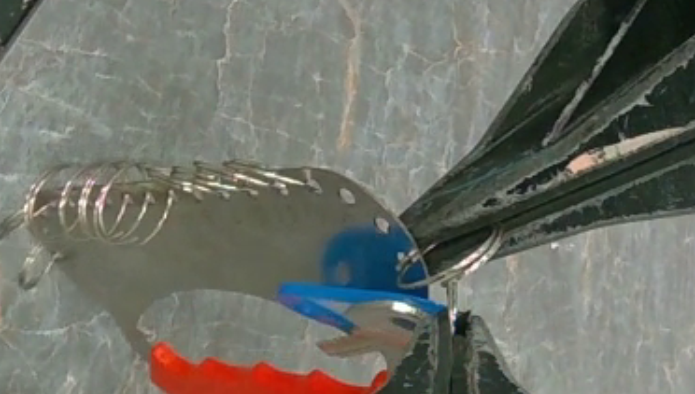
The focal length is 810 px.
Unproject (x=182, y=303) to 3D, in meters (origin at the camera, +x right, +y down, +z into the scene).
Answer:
(-0.076, 0.051, 0.391)

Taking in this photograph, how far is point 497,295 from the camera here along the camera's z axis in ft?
1.806

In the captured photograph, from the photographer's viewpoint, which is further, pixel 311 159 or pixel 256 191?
pixel 311 159

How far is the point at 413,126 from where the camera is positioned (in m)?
0.511

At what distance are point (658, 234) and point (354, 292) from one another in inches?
24.58

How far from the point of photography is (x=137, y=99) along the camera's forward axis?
0.389 m

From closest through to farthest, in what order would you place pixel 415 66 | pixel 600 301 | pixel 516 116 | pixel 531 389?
pixel 516 116 < pixel 415 66 < pixel 531 389 < pixel 600 301

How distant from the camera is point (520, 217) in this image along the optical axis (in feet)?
0.513

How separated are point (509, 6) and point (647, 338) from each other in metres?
0.321

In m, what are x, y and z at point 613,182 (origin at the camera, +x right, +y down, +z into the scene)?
(0.050, -0.003, 0.148)

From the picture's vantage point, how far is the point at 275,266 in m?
0.186

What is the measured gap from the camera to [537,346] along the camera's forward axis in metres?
0.576

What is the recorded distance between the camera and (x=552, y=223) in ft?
0.506

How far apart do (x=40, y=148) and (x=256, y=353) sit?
141 millimetres

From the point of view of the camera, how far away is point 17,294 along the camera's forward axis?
34.5 cm

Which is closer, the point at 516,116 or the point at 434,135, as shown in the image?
the point at 516,116

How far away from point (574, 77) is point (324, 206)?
65 millimetres

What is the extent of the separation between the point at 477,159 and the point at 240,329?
0.260m

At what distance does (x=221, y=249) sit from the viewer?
198mm

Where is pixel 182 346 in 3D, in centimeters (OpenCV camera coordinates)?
(-7.6, 7.1, 38.9)

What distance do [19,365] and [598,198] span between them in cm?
27.1

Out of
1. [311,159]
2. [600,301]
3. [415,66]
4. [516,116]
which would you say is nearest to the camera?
[516,116]

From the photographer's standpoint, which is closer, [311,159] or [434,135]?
[311,159]
